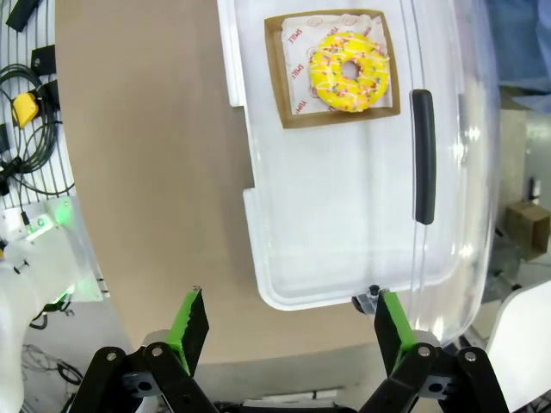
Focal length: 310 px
the yellow sprinkled donut @ (349, 59) depth (from camera) (millimeters): 319
point (142, 236) camera depth (millimeters): 407
camera-to-black handle @ (421, 157) distance (millimeters): 187
depth at point (215, 37) (millimeters): 330
viewer distance to point (252, 376) (millimeters): 1566
